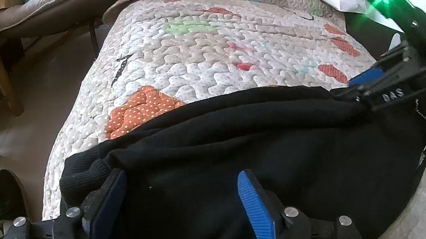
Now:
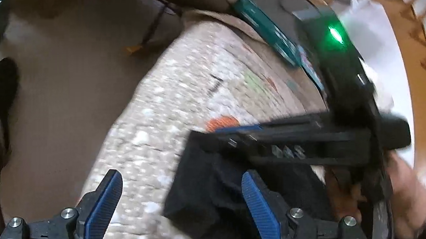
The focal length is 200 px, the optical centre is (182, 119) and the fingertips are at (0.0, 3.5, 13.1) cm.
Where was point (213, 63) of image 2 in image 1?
[121, 45]
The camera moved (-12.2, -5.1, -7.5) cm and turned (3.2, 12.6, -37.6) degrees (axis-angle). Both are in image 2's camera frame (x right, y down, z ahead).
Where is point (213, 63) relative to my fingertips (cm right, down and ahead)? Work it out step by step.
Match in image 1: (121, 45)
Lens distortion: small
Corrected for the turn = (121, 45) rotated by (-3.2, -12.6, 37.6) degrees = (134, 16)
Disparity in x = 134 - 213 = -79 px
Pixels from centre = 134 - 182 = -48 px
Depth = (focal length · move right - pixels from centre · move ahead) / disparity = (200 · (-12.2) - (-48) · (-7.5)) / (-79) = (-2440 - 360) / (-79) = -2800 / (-79) = 35.4 cm
Right of the camera ≈ 5.7 cm
Down from the camera ≈ -10.2 cm
From the fingertips = (right, down, depth) - fingertips = (5.7, -10.2, 35.4) - (0.0, 3.5, 13.1) = (5.7, -13.7, 22.3) cm
Between the fingers? no
